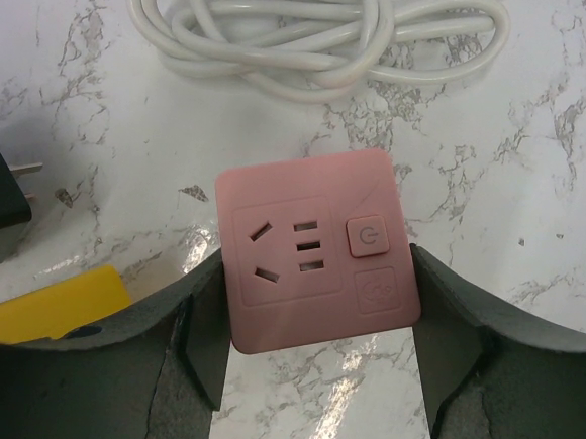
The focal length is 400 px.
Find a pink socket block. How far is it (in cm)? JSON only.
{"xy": [317, 260], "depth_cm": 12.2}
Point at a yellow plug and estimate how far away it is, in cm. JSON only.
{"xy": [53, 311], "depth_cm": 13.4}
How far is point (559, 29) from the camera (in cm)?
22.6
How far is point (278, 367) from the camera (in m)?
0.196
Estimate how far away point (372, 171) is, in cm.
12.7
